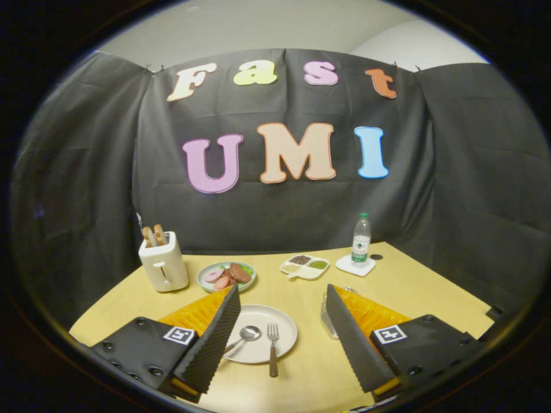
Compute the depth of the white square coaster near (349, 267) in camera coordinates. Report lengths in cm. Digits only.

62.2

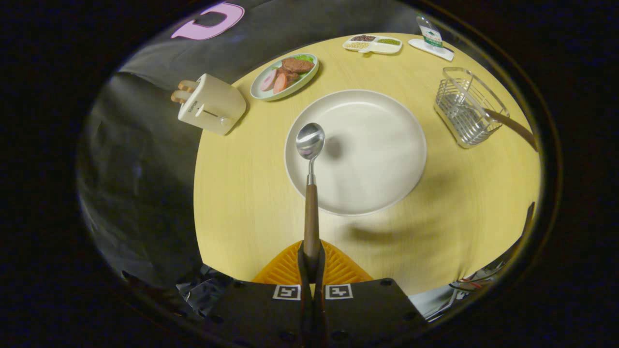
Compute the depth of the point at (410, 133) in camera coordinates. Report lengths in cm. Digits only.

18.4

